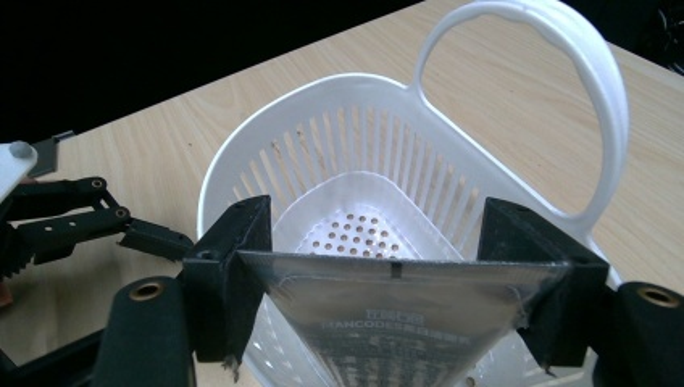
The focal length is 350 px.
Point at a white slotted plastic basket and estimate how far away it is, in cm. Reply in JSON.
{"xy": [376, 176], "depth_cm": 22.5}
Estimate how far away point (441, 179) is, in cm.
17.2
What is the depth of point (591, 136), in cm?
27.5
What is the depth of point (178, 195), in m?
0.268
